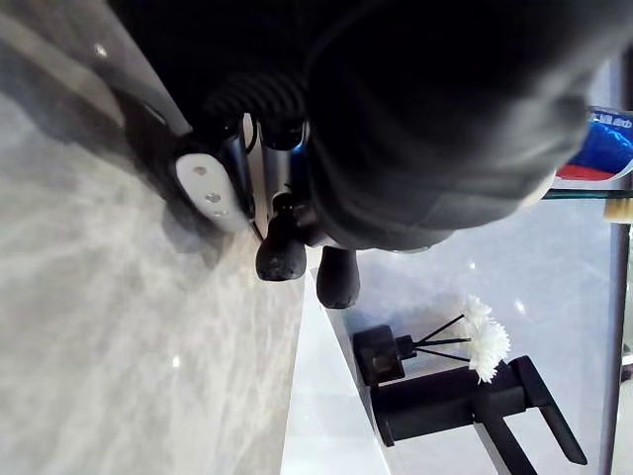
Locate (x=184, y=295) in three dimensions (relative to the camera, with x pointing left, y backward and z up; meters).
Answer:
(0.035, -0.074, -0.011)

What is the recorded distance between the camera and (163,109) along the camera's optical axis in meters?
0.081

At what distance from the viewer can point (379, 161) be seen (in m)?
0.054

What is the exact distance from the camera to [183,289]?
0.074 metres

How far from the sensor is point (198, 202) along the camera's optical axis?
94 millimetres

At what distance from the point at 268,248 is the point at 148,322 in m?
0.043

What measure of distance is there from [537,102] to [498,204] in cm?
2.2

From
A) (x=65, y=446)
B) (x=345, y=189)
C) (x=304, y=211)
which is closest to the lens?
(x=65, y=446)

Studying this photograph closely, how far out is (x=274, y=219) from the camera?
107 millimetres

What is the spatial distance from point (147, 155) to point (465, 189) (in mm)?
70

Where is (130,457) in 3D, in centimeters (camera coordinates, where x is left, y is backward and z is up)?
(3.5, -5.4, -3.7)

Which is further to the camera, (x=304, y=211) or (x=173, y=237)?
(x=304, y=211)

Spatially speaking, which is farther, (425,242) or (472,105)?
(425,242)

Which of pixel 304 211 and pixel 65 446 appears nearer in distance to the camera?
pixel 65 446

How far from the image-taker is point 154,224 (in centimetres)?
6.8

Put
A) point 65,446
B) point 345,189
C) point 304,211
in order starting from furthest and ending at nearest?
1. point 304,211
2. point 345,189
3. point 65,446

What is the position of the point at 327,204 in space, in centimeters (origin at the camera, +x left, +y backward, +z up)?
(-0.1, -7.1, 1.1)

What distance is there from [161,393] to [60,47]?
67 millimetres

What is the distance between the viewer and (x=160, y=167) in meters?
0.082

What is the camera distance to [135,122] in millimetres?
65

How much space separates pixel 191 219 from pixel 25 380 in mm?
60

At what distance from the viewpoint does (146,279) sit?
6.3 centimetres
